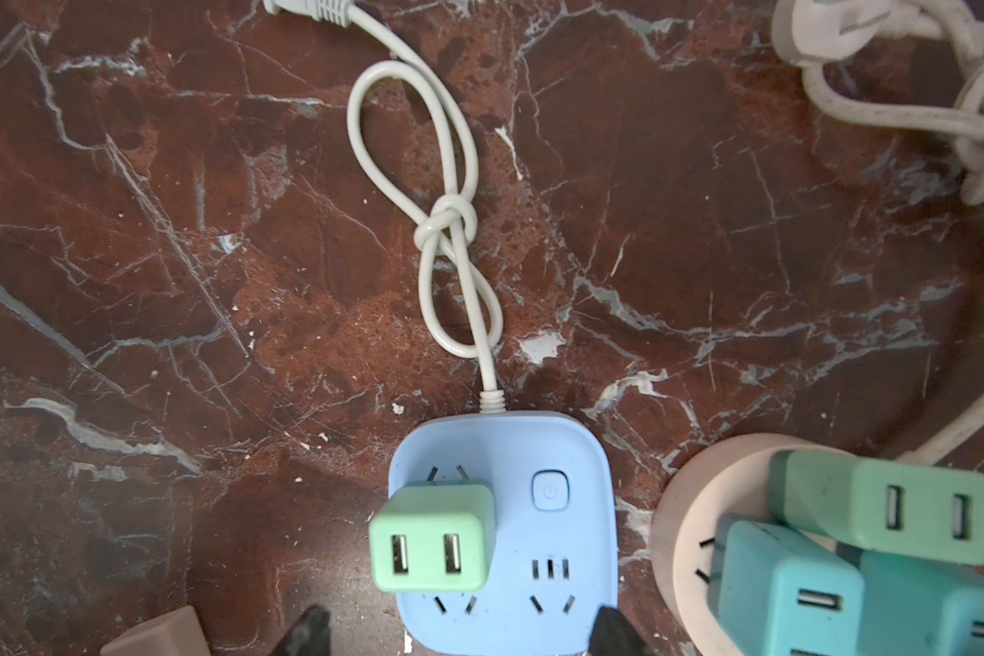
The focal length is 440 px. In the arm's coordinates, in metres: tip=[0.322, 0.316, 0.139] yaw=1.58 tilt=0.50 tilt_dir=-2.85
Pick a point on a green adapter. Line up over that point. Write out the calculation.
Green adapter: pixel (435, 526)
Spot straight below the gripper: (474, 542)
Error right in the picture ≈ -0.013 m
Error up in the picture ≈ 0.004 m
Picture right, in the arm's axes = (cos(yaw), sin(yaw)) = (cos(1.58), sin(1.58)) = (-0.009, 1.000)
Picture up, in the arm's axes = (-sin(yaw), cos(yaw)) = (-1.000, -0.009)
Move = error right × picture right + error up × picture up = -0.013 × (-0.009, 1.000) + 0.004 × (-1.000, -0.009) = (-0.004, -0.013) m
Goal = tip + move = (0.322, 0.316) + (-0.004, -0.013) = (0.318, 0.303) m
Distance to move = √((-0.004)² + (-0.013)²) = 0.014 m
Lined up before the move (within 0.02 m)? 0.014 < 0.02, so yes
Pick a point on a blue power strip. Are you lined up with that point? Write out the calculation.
Blue power strip: pixel (534, 456)
Spot straight below the gripper: (474, 542)
Error right in the picture ≈ 0.021 m
Error up in the picture ≈ 0.019 m
Picture right, in the arm's axes = (cos(yaw), sin(yaw)) = (cos(1.58), sin(1.58)) = (-0.009, 1.000)
Picture up, in the arm's axes = (-sin(yaw), cos(yaw)) = (-1.000, -0.009)
Move = error right × picture right + error up × picture up = 0.021 × (-0.009, 1.000) + 0.019 × (-1.000, -0.009) = (-0.019, 0.021) m
Goal = tip + move = (0.322, 0.316) + (-0.019, 0.021) = (0.303, 0.337) m
Distance to move = √((-0.019)² + 0.021²) = 0.028 m
Lined up (within 0.02 m)? 0.028 ≥ 0.02, so no
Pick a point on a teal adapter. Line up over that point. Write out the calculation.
Teal adapter: pixel (950, 626)
Spot straight below the gripper: (474, 542)
Error right in the picture ≈ 0.142 m
Error up in the picture ≈ -0.019 m
Picture right, in the arm's axes = (cos(yaw), sin(yaw)) = (cos(1.58), sin(1.58)) = (-0.009, 1.000)
Picture up, in the arm's axes = (-sin(yaw), cos(yaw)) = (-1.000, -0.009)
Move = error right × picture right + error up × picture up = 0.142 × (-0.009, 1.000) + (-0.019) × (-1.000, -0.009) = (0.018, 0.142) m
Goal = tip + move = (0.322, 0.316) + (0.018, 0.142) = (0.340, 0.458) m
Distance to move = √(0.018² + 0.142²) = 0.143 m
Lined up before the move (within 0.02 m)? 0.143 ≥ 0.02, so no
